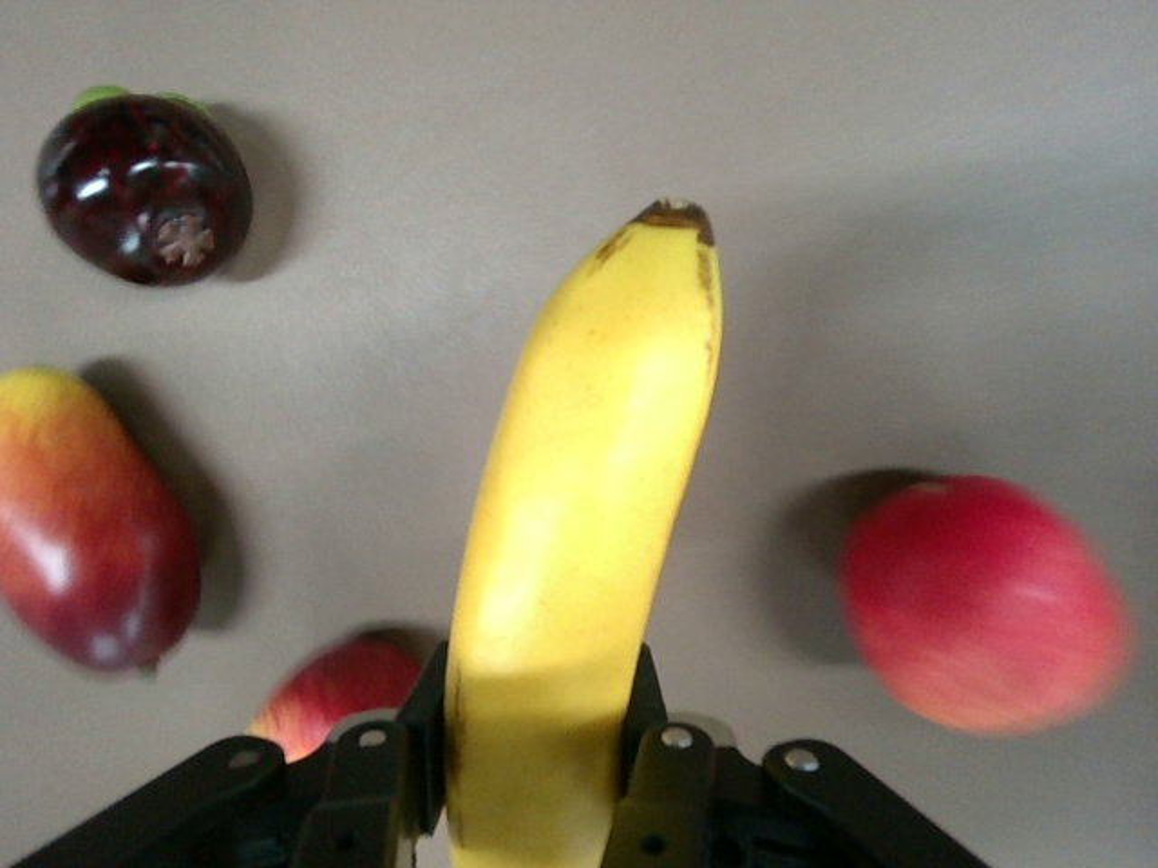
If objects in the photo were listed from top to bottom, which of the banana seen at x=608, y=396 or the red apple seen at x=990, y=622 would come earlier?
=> The banana.
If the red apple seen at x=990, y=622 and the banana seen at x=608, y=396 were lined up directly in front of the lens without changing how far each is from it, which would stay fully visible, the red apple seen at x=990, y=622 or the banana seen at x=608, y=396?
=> The banana.
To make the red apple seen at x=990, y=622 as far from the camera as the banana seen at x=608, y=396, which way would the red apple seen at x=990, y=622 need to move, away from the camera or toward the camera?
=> Toward the camera.
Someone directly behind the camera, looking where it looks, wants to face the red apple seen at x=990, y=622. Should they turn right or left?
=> Right.
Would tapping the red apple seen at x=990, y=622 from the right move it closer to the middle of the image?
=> Yes.
